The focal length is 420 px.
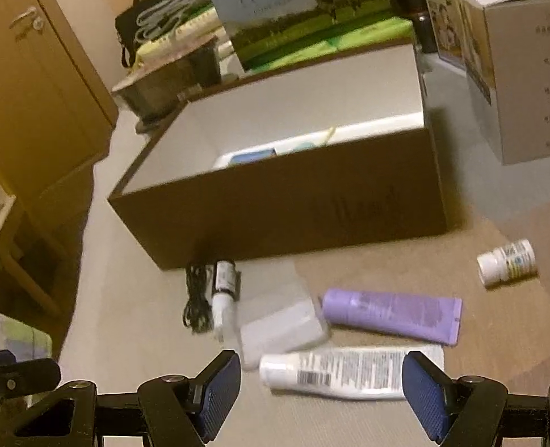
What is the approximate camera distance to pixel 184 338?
415 millimetres

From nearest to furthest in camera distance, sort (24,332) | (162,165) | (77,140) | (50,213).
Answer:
(162,165) < (24,332) < (77,140) < (50,213)

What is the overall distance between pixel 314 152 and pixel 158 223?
199 mm

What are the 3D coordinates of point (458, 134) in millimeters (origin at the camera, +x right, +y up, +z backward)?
(227, 115, -489)

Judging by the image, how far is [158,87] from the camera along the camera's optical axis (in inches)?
26.96

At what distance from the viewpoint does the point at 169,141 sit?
0.57 m

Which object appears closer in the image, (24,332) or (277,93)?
(277,93)

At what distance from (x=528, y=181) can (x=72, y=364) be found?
562 mm

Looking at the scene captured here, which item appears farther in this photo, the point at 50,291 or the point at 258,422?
the point at 50,291

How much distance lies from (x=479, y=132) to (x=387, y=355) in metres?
0.33

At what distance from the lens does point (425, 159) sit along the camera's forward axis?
330 millimetres

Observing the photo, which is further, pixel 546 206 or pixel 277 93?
pixel 277 93

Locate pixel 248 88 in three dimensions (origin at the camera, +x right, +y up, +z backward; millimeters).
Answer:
(-40, 193, -587)

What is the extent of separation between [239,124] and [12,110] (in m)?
1.66

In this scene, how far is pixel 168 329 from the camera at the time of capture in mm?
435

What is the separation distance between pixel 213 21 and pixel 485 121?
95.7 centimetres

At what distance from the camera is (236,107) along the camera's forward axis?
24.10 inches

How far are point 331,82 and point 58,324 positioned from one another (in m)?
1.34

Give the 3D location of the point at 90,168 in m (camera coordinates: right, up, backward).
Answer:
(-0.921, 0.283, -1.968)

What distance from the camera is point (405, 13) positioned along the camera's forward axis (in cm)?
67.3

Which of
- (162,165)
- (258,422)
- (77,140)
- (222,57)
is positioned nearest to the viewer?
(258,422)

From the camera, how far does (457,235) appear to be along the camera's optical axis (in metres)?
0.37

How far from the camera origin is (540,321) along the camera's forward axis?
272 millimetres
